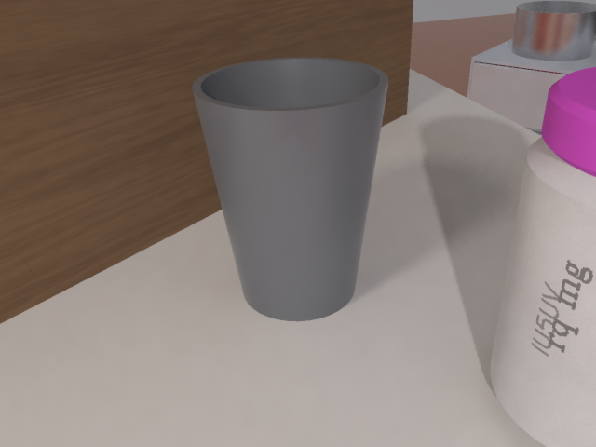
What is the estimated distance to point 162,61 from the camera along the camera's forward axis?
26.0cm

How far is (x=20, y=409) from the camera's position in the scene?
0.195 m

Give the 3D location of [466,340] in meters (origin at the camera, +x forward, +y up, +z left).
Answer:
(0.218, -0.045, -0.064)

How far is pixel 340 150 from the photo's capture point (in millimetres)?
190

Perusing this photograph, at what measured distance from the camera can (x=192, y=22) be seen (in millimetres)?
267

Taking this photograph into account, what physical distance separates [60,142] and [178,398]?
4.52 inches

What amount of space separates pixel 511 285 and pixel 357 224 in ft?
0.217

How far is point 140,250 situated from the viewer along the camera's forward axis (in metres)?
0.283

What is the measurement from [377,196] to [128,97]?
0.147m

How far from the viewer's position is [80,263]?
0.847 ft

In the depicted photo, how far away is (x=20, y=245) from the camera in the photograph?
0.766 feet

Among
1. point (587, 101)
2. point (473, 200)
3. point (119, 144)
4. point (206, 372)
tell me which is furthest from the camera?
point (473, 200)

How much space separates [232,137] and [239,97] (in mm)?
50

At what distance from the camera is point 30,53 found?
0.214 meters

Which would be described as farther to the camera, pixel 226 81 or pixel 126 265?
pixel 126 265

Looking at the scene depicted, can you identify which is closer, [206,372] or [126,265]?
[206,372]

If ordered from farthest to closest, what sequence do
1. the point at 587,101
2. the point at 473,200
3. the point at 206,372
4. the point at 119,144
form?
the point at 473,200 → the point at 119,144 → the point at 206,372 → the point at 587,101

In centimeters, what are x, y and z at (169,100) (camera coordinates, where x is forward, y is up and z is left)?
(27.0, 5.8, 6.1)

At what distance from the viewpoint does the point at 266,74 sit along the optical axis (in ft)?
0.779

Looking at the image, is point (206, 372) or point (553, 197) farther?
point (206, 372)

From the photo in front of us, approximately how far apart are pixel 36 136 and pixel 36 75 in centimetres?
2.3

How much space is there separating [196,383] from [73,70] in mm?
133

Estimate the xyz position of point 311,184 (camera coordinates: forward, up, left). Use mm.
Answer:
(194, 13, -5)
